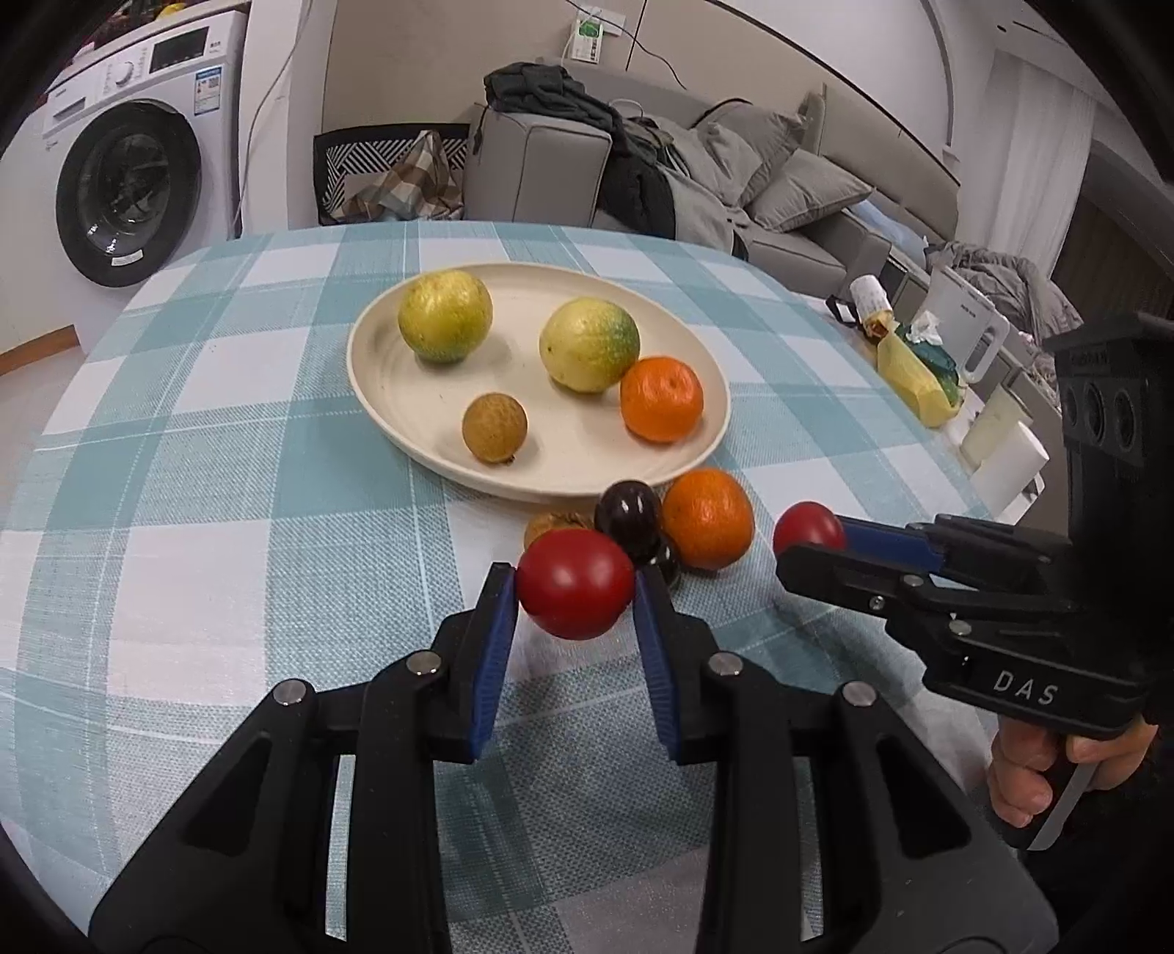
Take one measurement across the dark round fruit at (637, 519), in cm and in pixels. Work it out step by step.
Actual size ≈ 2.4 cm
Endpoints: (605, 491), (659, 539)
Size in pixels = sqrt((659 - 605)^2 + (539 - 491)^2) = 72 px
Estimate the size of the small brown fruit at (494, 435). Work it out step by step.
Actual size ≈ 2.9 cm
Endpoints: (493, 463), (496, 393)
Size in pixels = sqrt((496 - 493)^2 + (463 - 393)^2) = 70 px
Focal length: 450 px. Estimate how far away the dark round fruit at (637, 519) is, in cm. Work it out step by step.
Depth = focal length * actual size / size in pixels = 450 * 2.4 / 72 = 15.0 cm
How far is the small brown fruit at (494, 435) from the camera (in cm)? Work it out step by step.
Depth = focal length * actual size / size in pixels = 450 * 2.9 / 70 = 18.6 cm
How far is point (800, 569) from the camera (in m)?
0.14
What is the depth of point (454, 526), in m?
0.17
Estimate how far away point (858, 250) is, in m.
1.19
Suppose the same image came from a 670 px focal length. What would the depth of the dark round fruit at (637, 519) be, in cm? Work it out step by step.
Depth = focal length * actual size / size in pixels = 670 * 2.4 / 72 = 22.3 cm
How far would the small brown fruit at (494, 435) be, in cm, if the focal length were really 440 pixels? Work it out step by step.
Depth = focal length * actual size / size in pixels = 440 * 2.9 / 70 = 18.2 cm
